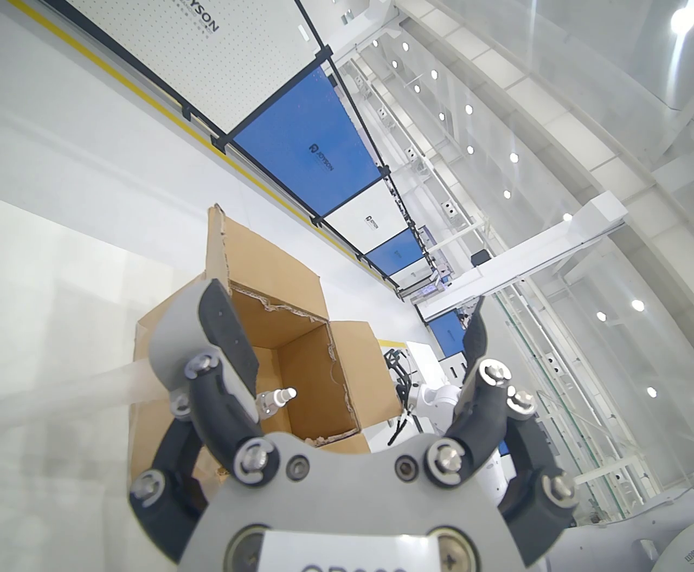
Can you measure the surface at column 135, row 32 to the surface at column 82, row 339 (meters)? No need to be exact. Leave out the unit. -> 2.1
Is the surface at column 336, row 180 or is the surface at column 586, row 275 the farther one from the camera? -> surface at column 586, row 275
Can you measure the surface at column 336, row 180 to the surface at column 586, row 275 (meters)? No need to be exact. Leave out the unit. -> 6.4
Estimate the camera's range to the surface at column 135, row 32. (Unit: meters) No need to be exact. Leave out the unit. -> 1.3
